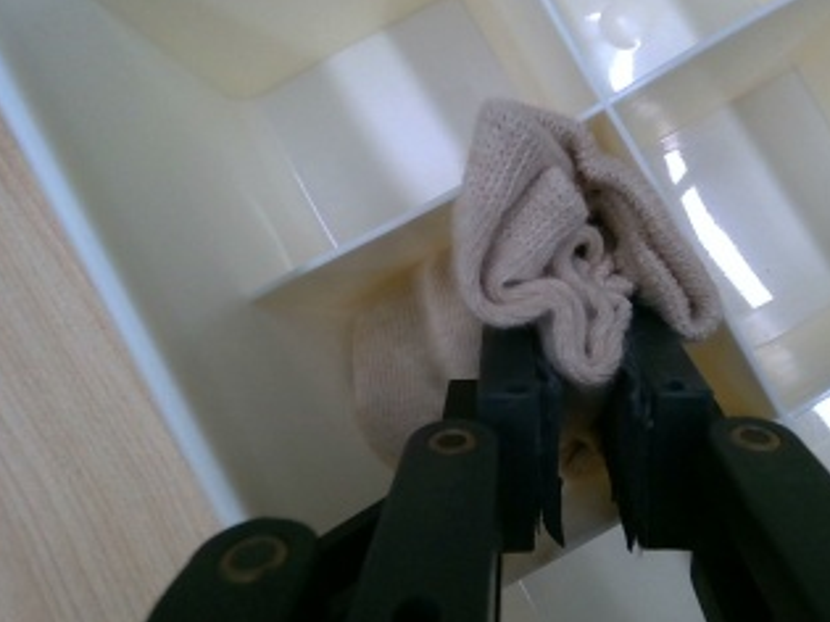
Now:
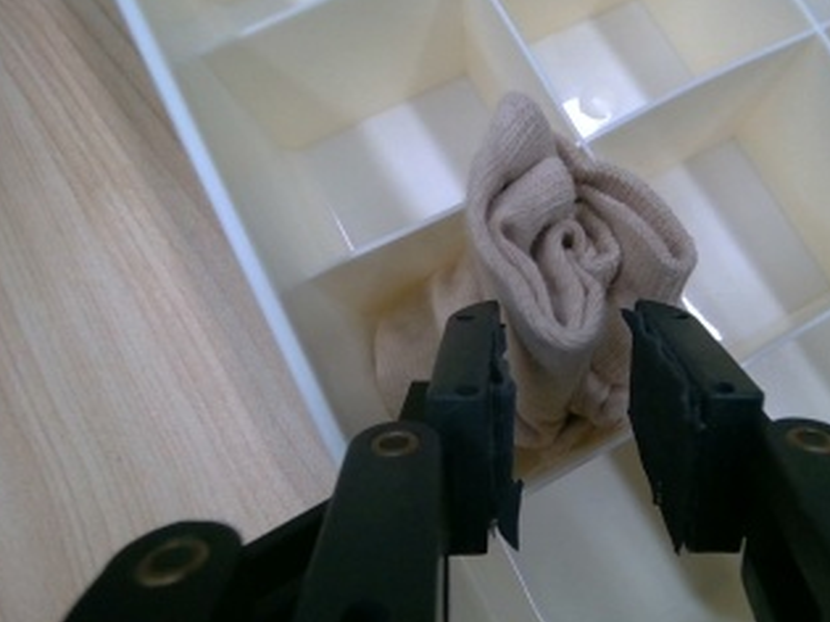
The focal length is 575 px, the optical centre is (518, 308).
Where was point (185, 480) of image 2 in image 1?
[154, 494]
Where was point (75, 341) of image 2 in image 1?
[13, 338]
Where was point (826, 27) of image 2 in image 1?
out of view
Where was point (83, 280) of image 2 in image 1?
[13, 266]
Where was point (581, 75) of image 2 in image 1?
out of view
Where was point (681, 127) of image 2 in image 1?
[733, 66]
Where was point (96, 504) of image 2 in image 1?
[58, 520]
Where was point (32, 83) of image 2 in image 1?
out of view
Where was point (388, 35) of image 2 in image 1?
out of view
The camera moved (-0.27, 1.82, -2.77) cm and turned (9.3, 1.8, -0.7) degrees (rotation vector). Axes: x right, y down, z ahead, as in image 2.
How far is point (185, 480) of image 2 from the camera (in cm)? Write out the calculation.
In image 1: (154, 494)
Lens distortion: small
Corrected for the turn = (154, 494) rotated by (-9.3, -1.8, 0.7) degrees = (98, 604)
Parallax in y = 604 − 480 = 124 px
Pixels from centre = 604 − 308 = 296 px
Depth = (focal length × move down − pixels from centre × move ahead) / parallax = (575 × 1.82 − 296 × (-2.77)) / 124 = (1046.5 − (-819.92)) / 124 = 1866.42 / 124 = 15.1 cm
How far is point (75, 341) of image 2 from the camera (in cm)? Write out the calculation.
In image 1: (13, 338)
Lens distortion: small
Corrected for the turn = (13, 338) rotated by (-9.3, -1.8, 0.7) degrees = (-32, 429)
Parallax in x = -32 − 75 = -107 px
Pixels from centre = -32 − 518 = -550 px
Depth = (focal length × move right − pixels from centre × move ahead) / parallax = (575 × (-0.27) − (-550) × (-2.77)) / (-107) = (-155.25 − 1523.5) / (-107) = -1678.75 / (-107) = 15.7 cm
